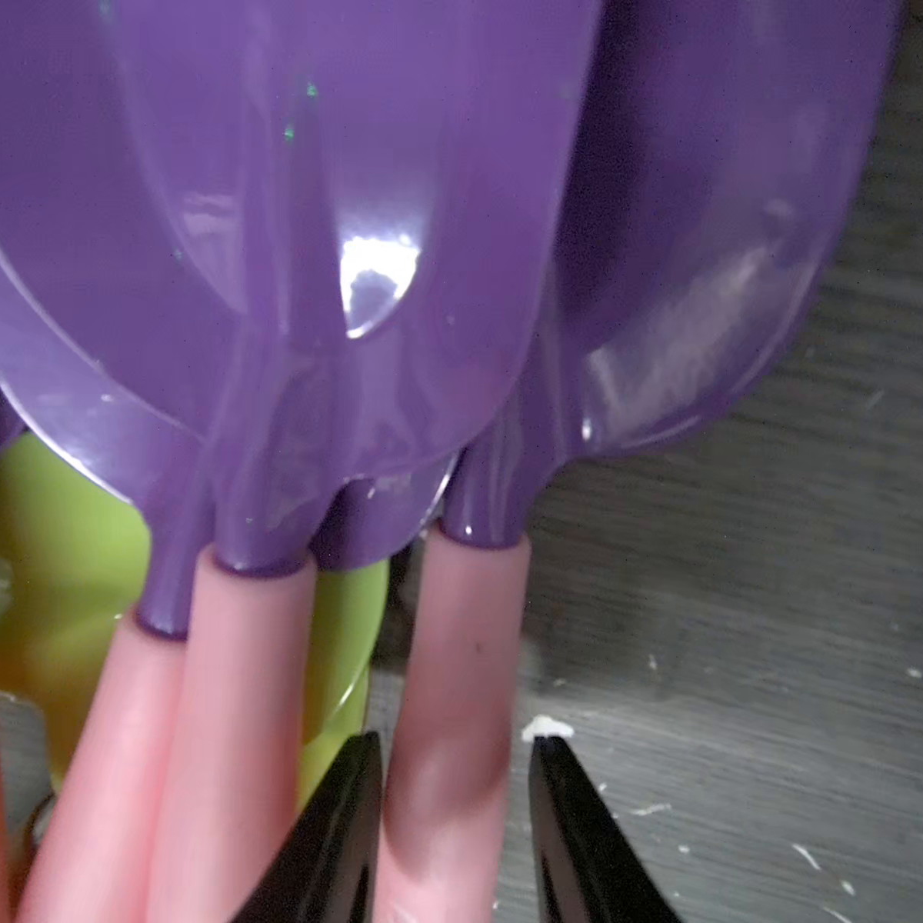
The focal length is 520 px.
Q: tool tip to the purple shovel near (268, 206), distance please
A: 8.9 cm
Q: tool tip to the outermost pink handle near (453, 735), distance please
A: 1.9 cm
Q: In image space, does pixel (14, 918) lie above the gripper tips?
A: no
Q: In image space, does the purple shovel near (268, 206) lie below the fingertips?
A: no
